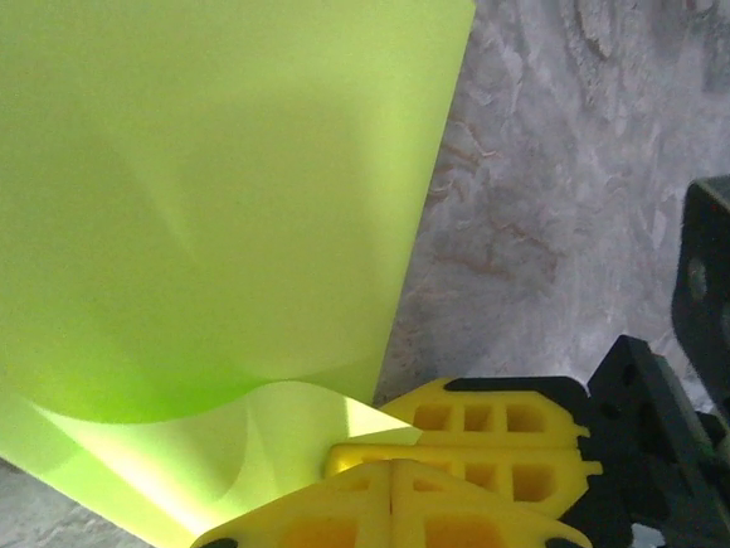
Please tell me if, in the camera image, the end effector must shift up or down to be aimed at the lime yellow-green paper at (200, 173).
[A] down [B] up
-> [B]
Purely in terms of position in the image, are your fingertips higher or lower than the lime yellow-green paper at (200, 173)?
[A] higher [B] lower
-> [B]
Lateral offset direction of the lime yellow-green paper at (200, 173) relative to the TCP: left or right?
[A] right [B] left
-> [B]
